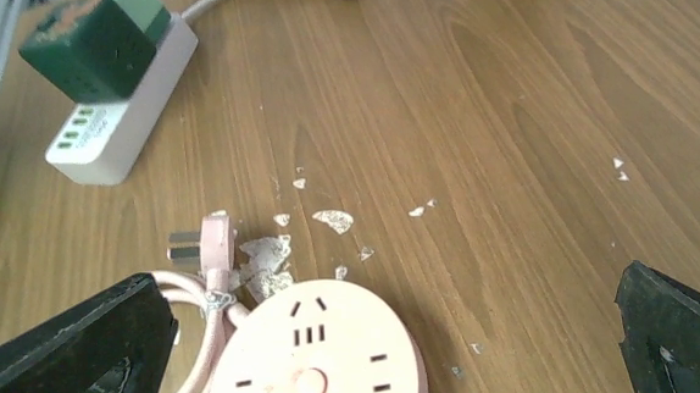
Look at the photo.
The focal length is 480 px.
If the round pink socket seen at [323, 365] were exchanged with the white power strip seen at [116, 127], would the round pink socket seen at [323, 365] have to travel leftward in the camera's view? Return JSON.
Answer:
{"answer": "yes"}
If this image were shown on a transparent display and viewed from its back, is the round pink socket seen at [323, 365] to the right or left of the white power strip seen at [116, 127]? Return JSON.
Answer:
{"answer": "left"}
